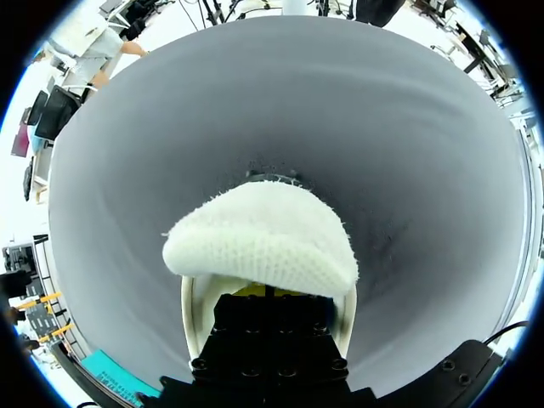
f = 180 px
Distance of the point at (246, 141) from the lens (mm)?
144
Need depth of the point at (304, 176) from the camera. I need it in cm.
13.8
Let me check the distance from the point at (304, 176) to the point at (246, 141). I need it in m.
0.057
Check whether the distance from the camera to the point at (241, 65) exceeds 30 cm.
No.
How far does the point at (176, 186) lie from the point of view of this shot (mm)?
151
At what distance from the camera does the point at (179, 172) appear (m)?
0.151
